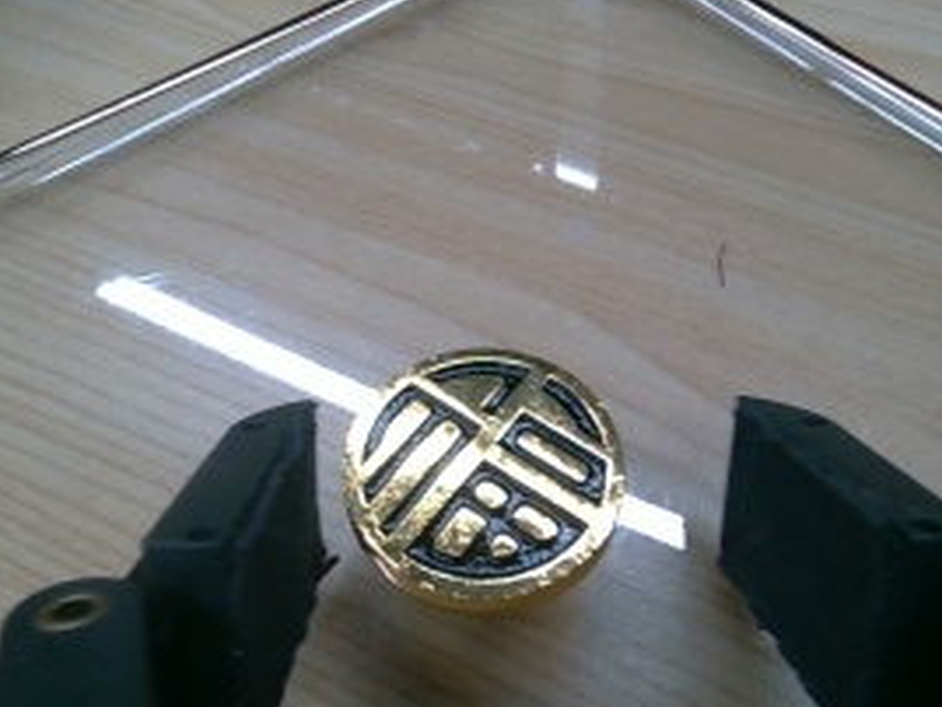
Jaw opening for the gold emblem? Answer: about 1.3 inches
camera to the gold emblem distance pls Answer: about 3.6 inches
